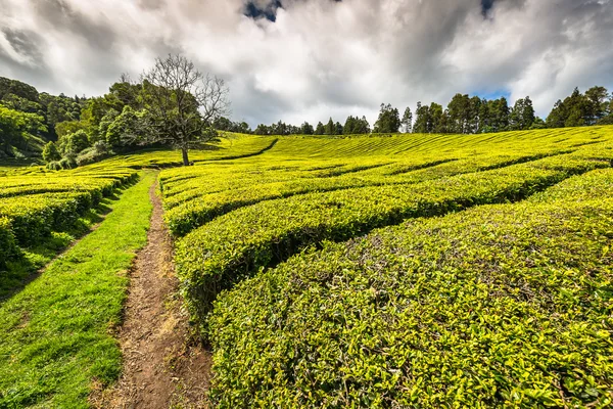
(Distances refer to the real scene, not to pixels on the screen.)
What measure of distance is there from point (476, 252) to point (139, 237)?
41.7ft

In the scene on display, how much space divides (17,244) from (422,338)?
1332cm

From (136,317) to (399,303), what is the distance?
21.9ft

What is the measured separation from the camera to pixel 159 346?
538 centimetres

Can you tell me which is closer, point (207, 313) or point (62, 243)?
point (207, 313)

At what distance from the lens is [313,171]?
19953 mm

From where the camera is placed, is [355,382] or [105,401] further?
[105,401]

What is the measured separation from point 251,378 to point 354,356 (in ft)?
4.05

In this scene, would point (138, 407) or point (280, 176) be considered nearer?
point (138, 407)

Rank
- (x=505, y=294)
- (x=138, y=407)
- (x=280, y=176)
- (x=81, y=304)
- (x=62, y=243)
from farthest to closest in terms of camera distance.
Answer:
1. (x=280, y=176)
2. (x=62, y=243)
3. (x=81, y=304)
4. (x=138, y=407)
5. (x=505, y=294)

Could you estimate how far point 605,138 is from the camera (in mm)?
28750

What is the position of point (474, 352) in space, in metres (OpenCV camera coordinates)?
(1.66, 1.46, 2.38)

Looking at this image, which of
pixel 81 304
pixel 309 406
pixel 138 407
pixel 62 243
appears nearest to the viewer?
pixel 309 406

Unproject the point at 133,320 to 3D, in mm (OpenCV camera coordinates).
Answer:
(-4449, 2979, 6180)

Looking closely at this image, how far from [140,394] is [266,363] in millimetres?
3309

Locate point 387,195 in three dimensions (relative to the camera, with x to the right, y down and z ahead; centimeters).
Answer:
(277, -30, 820)

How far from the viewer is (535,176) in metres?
10.1

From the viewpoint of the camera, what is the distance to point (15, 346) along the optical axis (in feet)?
16.5

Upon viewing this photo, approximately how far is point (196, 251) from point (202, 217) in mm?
3071

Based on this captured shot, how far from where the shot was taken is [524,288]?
10.1 ft

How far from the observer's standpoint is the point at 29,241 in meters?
9.34

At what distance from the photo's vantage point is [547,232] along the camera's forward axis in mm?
4219

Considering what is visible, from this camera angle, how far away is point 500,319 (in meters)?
2.68
